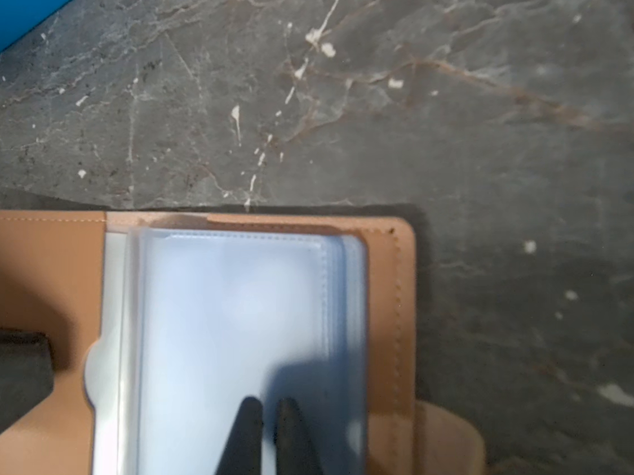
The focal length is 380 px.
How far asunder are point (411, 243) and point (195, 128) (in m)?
0.073

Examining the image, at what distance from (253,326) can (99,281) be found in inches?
2.33

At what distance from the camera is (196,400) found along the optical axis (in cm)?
10.9

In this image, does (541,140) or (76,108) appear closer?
(541,140)

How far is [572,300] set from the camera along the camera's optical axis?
9.1 centimetres

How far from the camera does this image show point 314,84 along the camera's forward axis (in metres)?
0.105

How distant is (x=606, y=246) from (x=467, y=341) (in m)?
0.034

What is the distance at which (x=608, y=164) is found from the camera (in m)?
0.088

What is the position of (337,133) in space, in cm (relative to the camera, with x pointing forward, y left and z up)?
(10.4, -0.5, 2.7)

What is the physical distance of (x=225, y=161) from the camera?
0.113 meters

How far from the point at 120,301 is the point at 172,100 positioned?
64mm

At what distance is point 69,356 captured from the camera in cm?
12.6

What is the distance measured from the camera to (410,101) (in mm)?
98

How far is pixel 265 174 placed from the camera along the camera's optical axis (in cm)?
11.0

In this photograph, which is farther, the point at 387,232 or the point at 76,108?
the point at 76,108

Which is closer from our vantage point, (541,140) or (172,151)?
(541,140)

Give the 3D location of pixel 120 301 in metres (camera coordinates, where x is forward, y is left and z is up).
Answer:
(0.119, 0.065, -0.020)

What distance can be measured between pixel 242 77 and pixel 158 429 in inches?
4.06

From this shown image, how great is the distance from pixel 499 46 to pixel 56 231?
0.145 metres

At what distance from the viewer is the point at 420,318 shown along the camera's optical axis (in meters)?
0.099

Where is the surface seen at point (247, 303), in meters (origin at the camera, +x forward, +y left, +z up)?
(0.103, 0.020, -0.017)
